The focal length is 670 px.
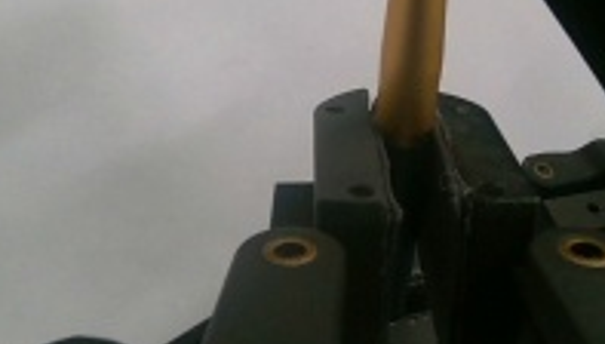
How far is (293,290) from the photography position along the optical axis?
0.070 m

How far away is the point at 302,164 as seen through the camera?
24.5 centimetres

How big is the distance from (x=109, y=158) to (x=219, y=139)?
0.137 feet

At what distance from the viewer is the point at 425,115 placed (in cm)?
9.8

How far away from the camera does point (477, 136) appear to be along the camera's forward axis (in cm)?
9.5

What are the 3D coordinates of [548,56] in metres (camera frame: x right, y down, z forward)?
(0.163, -0.077, 0.434)

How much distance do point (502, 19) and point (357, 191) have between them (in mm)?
359

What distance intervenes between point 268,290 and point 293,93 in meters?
0.192

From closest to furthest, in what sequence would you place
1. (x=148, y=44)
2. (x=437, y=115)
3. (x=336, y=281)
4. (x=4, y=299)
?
(x=336, y=281) → (x=437, y=115) → (x=4, y=299) → (x=148, y=44)

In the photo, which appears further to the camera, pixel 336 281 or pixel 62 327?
pixel 62 327

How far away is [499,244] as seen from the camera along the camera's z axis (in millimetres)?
81

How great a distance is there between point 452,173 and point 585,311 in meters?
0.027

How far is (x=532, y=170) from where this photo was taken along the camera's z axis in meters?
0.158

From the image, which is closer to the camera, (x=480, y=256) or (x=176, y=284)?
(x=480, y=256)

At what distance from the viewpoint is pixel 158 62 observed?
0.717 feet

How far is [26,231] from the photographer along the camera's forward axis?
0.558ft

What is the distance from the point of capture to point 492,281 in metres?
0.083

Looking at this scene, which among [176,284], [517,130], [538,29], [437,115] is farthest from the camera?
[538,29]

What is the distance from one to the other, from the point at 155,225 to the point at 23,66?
0.057 m

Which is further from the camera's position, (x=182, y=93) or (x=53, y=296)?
(x=182, y=93)

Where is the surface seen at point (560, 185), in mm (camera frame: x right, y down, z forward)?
(60, 3, 154)

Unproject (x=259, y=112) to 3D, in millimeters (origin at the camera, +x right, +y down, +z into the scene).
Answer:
(-15, -22, 241)

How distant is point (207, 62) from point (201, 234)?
6.4 cm
